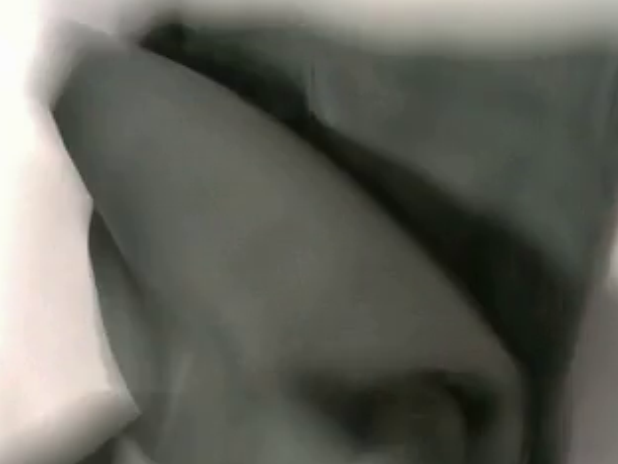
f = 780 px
distance from camera to pixel (476, 223):
22.1cm
distance camera to the shirt @ (349, 270):
21.8cm
3D dist the shirt @ (349, 270) to pixel (553, 135):
6.4cm
